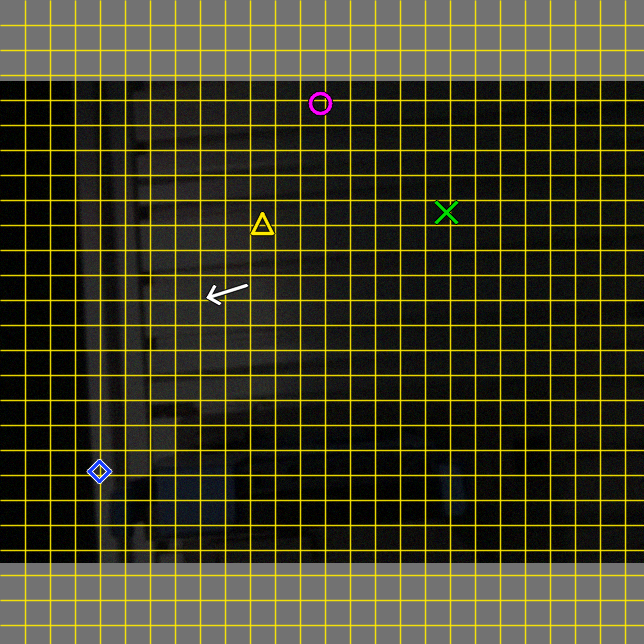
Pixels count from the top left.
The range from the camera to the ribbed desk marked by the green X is 37.0 cm.
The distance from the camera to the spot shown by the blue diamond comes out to 35.8 cm.
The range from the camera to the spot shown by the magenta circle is 37.9 cm.
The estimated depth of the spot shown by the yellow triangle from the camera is 37.3 cm.
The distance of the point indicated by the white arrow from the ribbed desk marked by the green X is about 15.0 cm.
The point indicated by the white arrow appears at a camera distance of 36.9 cm.
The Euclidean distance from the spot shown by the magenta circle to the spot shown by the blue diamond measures 25.6 cm.
